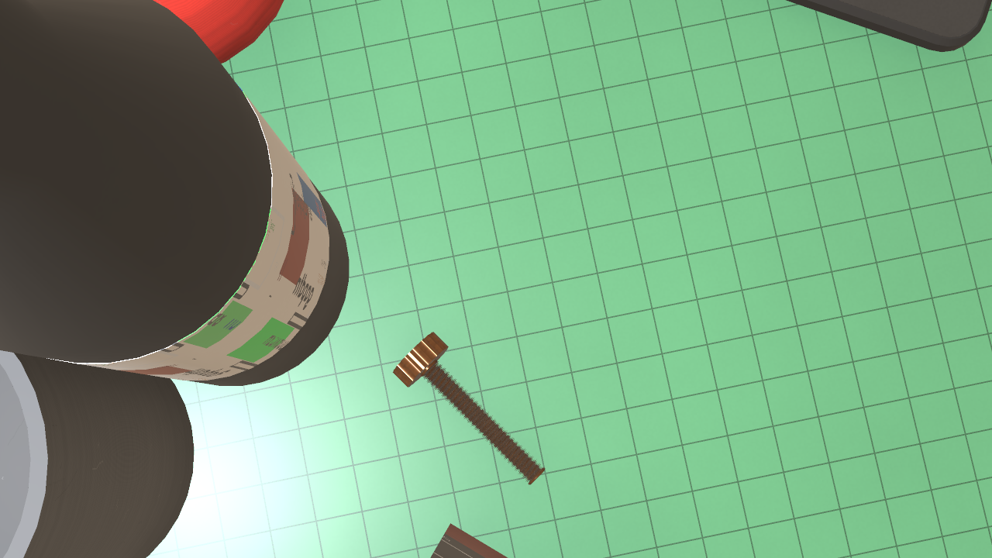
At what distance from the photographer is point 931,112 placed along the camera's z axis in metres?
0.35

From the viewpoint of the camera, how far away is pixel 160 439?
0.30 m

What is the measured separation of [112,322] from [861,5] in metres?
0.22

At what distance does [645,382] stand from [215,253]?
161 millimetres

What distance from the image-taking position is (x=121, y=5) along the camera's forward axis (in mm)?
194

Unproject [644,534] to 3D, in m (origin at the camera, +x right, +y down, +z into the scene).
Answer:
(0.037, 0.064, 0.334)

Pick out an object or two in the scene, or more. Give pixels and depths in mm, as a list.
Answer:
- bolt [427,366]: 329 mm

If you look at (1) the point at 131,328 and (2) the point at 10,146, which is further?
(1) the point at 131,328

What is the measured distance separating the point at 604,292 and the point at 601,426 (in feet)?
0.11

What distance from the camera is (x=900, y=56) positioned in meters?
0.35

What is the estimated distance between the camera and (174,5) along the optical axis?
0.971 feet

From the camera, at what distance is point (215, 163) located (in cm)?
19.7

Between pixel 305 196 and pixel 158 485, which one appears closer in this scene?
pixel 305 196

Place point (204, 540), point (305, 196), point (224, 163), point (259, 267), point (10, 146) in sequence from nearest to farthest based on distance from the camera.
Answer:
point (10, 146), point (224, 163), point (259, 267), point (305, 196), point (204, 540)

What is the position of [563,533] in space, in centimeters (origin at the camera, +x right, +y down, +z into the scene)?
(1.7, 6.4, 33.5)

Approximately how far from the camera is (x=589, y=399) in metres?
0.34

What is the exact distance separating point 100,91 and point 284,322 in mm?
114

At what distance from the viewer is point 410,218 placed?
1.129 ft
